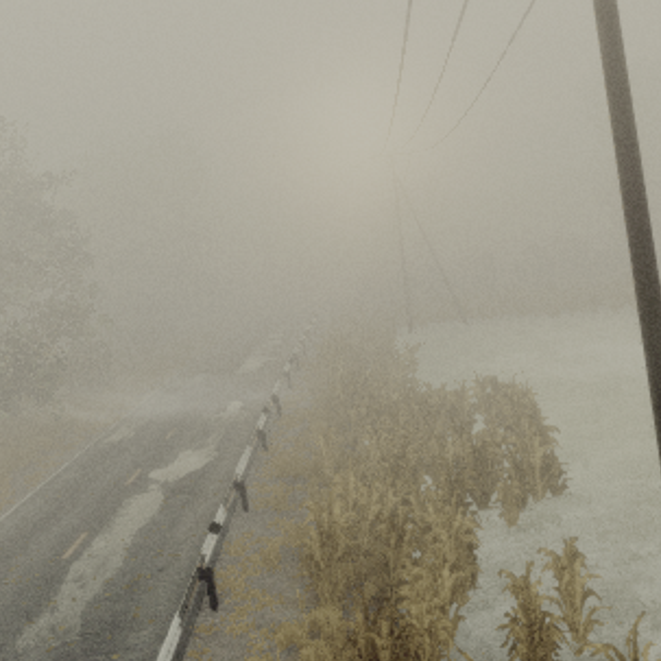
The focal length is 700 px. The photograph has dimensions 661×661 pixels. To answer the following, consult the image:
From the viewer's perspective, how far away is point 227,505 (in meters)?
18.4

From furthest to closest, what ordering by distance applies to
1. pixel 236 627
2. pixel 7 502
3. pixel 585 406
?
pixel 585 406 > pixel 7 502 > pixel 236 627

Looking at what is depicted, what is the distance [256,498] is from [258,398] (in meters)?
12.6

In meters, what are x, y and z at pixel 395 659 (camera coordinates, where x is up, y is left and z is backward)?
(-4.62, -0.91, -10.75)

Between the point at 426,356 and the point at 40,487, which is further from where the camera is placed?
the point at 426,356

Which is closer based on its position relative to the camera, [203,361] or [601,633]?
[601,633]

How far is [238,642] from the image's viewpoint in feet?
43.8

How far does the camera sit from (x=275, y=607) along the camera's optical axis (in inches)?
565

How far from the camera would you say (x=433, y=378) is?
34786 millimetres

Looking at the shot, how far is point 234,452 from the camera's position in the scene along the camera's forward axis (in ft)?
81.0

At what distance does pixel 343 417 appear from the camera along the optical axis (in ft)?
87.1

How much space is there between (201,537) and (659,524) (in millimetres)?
10493

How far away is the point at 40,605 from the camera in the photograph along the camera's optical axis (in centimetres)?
1539

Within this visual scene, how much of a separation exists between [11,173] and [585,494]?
2766 cm

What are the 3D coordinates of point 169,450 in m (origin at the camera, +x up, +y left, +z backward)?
(-4.21, 5.91, -25.99)

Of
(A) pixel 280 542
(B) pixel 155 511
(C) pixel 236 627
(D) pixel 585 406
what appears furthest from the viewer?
(D) pixel 585 406

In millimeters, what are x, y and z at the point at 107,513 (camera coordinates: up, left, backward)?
(-5029, 6296, -20312)

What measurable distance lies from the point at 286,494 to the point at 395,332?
94.2ft

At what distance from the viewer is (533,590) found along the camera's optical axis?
455 inches

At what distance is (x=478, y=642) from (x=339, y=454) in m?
9.84
